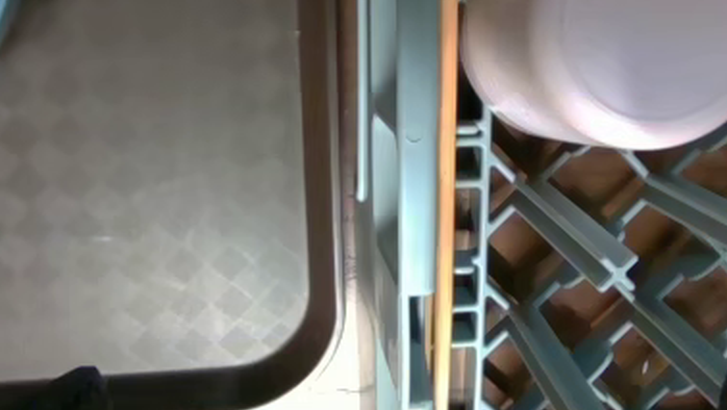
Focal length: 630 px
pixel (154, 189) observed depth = 23.9 centimeters
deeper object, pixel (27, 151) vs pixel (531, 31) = pixel (27, 151)
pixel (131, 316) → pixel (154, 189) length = 5.4 centimeters
